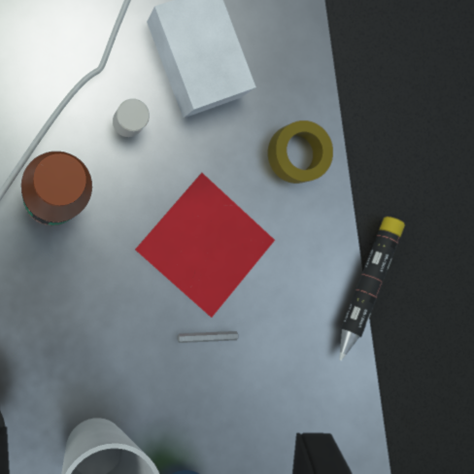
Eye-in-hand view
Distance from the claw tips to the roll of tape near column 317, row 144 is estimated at 445 mm.
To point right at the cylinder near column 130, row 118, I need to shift 22 mm left and 11 mm up.
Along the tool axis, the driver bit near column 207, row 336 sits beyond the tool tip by 357 mm.
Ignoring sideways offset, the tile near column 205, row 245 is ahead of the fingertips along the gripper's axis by 386 mm.
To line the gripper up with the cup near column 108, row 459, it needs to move 40 mm left.
